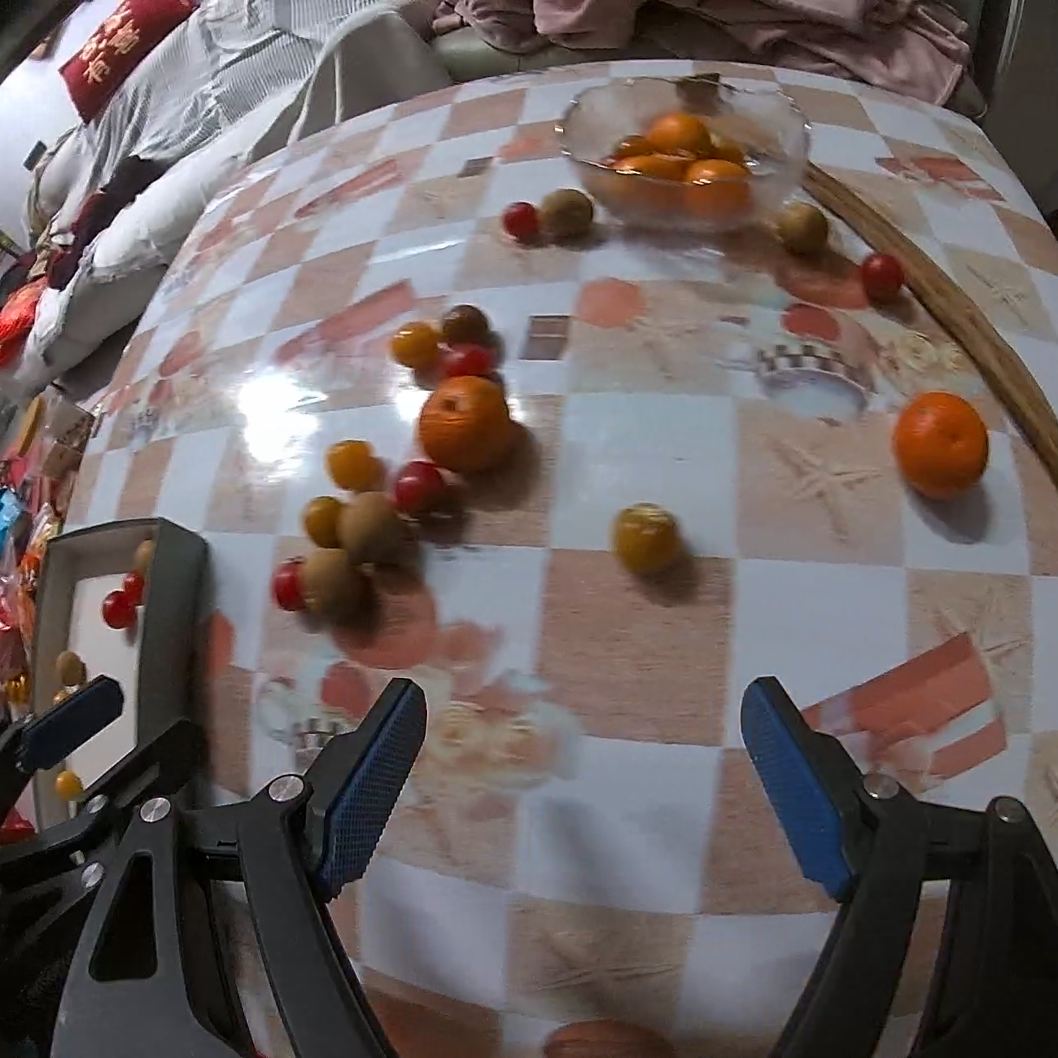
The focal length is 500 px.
Question: If the image is cropped to the columns between its right edge and the lone orange at x=940, y=443's center, is the yellow tomato at x=644, y=536's center inside the crop?
a: no b: yes
Answer: a: no

Question: If the image were rotated by 180 degrees, would the lone orange at x=940, y=443 lie to the right or left of the yellow tomato at x=644, y=536?
a: right b: left
Answer: b: left

